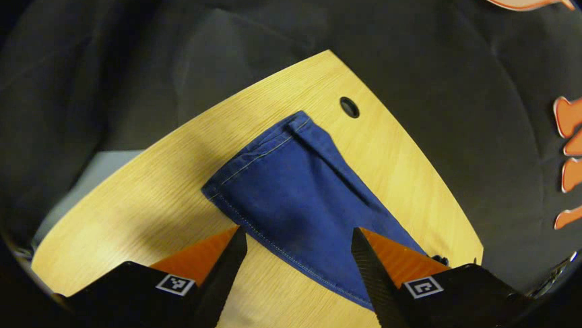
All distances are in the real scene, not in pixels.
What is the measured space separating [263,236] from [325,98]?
1.058 feet

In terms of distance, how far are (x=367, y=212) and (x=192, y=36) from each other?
0.562 meters

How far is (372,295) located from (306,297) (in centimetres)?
16.6

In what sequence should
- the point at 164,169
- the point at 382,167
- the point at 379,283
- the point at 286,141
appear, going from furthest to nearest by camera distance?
the point at 382,167
the point at 286,141
the point at 164,169
the point at 379,283

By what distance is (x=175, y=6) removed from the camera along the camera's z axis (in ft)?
0.888

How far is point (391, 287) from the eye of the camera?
7.5 centimetres

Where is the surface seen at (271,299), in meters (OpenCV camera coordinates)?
(-0.024, 0.177, 0.201)

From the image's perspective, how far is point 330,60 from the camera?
19.64 inches

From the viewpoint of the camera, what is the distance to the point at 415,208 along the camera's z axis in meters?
0.436

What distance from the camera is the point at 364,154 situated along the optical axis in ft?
1.334

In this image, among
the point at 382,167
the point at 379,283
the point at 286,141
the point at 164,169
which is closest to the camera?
the point at 379,283

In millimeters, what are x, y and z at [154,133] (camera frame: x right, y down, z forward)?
(-505, -113, 674)

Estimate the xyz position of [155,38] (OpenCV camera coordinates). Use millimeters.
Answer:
(-303, -294, 323)

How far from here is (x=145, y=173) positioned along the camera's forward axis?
0.193 meters

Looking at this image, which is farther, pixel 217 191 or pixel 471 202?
pixel 471 202

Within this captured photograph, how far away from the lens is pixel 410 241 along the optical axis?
0.374 m

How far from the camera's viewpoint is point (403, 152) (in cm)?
50.6

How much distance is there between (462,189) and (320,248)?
1.883 ft

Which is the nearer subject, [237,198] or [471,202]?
[237,198]

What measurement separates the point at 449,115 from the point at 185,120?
80.3cm

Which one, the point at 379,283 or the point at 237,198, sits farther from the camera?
the point at 237,198

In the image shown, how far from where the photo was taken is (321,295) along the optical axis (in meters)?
0.231

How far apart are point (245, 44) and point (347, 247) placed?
52.1 cm
